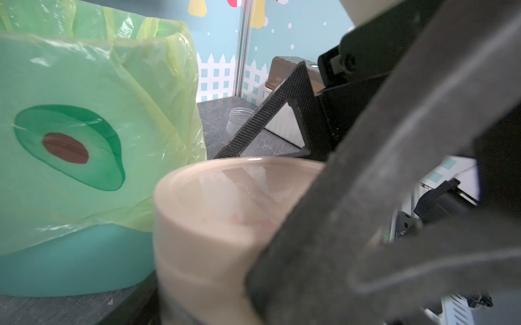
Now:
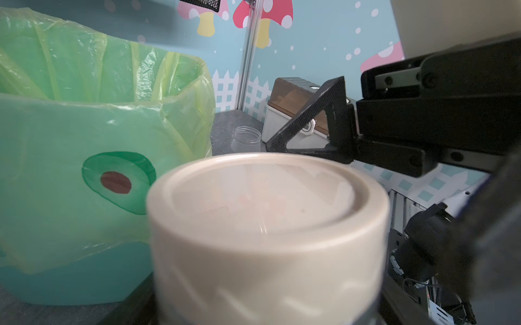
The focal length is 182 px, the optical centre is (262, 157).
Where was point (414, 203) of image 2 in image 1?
[423, 185]
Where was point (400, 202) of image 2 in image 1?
[409, 187]
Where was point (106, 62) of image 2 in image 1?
[77, 32]
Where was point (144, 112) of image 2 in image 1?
[87, 52]
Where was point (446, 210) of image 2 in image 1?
[459, 186]
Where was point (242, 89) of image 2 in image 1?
[240, 74]
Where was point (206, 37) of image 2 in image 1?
[198, 17]
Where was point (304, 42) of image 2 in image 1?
[303, 18]
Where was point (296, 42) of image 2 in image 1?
[295, 19]
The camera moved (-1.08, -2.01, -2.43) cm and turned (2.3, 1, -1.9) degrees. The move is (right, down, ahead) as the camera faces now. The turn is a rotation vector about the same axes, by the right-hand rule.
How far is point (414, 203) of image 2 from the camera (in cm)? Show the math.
Same point in image 1: (423, 185)
Lens distortion: small
Without the rotation = (423, 185) rotated by (-2.3, -1, 1.9) degrees = (417, 197)
Disparity in y = 197 − 203 = -6 px, too small to triangulate
Depth by eye ≈ 61.1 cm
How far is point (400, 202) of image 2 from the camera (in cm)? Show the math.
Same point in image 1: (409, 187)
Lens distortion: small
Without the rotation = (409, 187) rotated by (-2.3, -1, 1.9) degrees = (404, 199)
Disparity in x = 404 − 400 = 4 px, too small to triangulate
Depth by eye ≈ 59.3 cm
